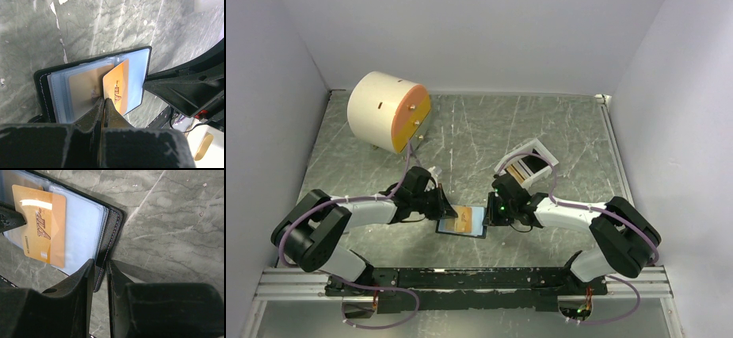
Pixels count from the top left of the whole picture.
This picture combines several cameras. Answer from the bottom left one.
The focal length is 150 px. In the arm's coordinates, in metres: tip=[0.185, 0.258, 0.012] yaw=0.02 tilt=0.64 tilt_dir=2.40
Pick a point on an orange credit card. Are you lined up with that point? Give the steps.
Orange credit card: pixel (41, 229)
Going straight down, the gripper lands at: (103, 260)
Offset right in the picture ≈ -0.068 m
Offset up in the picture ≈ 0.023 m
Picture right, in the arm's axes = (cos(yaw), sin(yaw)) = (cos(0.02), sin(0.02)) = (1.000, 0.020)
Picture up, in the arm's axes = (-sin(yaw), cos(yaw)) = (-0.020, 1.000)
Move = offset right × picture right + offset up × picture up = -0.068 × (1.000, 0.020) + 0.023 × (-0.020, 1.000) = (-0.068, 0.022) m
Target = tip + move = (0.185, 0.258) + (-0.068, 0.022) = (0.117, 0.280) m
Distance to move = √((-0.068)² + 0.022²) = 0.071 m
Lined up (within 0.02 m)? 0.071 ≥ 0.02, so no
